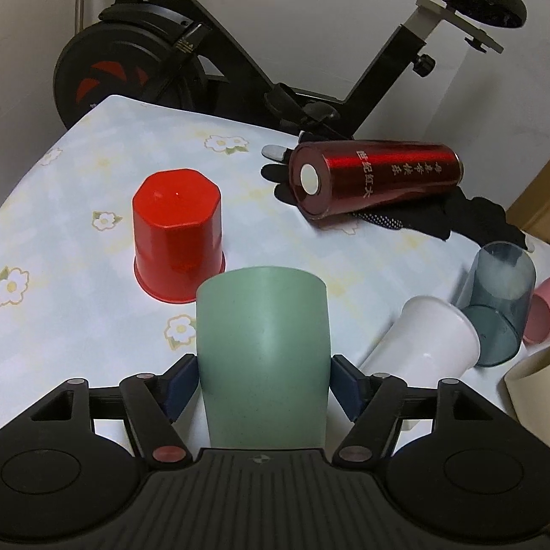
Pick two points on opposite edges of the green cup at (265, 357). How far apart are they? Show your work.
True span: about 5.8 cm
Endpoints: (198, 359), (330, 356)
Span in pixels = sqrt((330 - 198)^2 + (359 - 356)^2) = 132 px
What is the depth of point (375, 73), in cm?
49.8
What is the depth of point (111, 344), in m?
0.172
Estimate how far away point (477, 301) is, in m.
0.186
